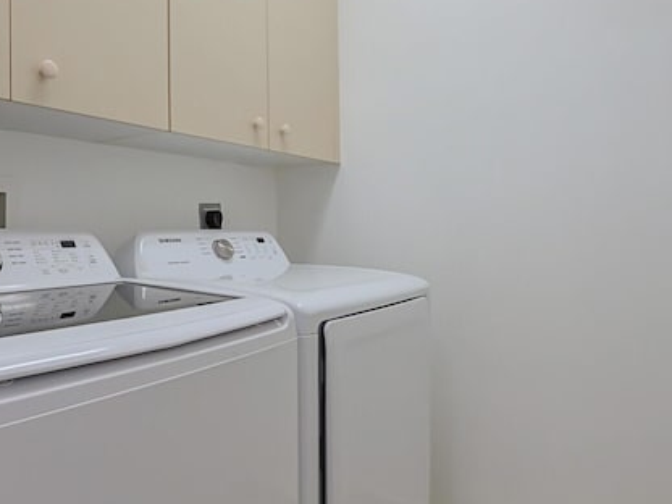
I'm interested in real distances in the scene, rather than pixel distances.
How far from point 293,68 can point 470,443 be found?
1429 millimetres

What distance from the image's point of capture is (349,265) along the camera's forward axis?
218cm

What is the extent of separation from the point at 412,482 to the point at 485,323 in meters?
0.61

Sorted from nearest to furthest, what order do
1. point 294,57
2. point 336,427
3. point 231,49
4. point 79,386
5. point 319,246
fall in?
point 79,386 < point 336,427 < point 231,49 < point 294,57 < point 319,246

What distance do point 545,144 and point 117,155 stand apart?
1.34 meters

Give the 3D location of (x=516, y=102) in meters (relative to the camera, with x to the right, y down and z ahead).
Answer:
(0.59, -0.49, 1.84)

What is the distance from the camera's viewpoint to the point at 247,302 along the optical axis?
3.48ft

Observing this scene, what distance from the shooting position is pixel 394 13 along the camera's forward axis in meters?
2.04

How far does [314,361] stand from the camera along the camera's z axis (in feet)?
3.71

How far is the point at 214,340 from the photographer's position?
2.91ft

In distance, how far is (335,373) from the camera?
1.18 metres

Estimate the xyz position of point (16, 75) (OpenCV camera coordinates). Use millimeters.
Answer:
(-632, -350, 1067)

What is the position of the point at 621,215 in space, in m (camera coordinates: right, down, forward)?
(0.85, -0.11, 1.70)

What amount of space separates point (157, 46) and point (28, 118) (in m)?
0.35

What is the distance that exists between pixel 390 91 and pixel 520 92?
0.47m

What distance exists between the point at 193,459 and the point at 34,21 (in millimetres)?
909

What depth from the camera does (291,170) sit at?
7.61ft

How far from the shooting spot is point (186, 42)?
1.44 m

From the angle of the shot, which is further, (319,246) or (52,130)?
(319,246)

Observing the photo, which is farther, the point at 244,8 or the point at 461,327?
the point at 461,327

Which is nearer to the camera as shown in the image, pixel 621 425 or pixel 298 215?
pixel 621 425

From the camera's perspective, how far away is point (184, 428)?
0.81 metres

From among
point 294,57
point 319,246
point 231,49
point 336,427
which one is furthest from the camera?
point 319,246
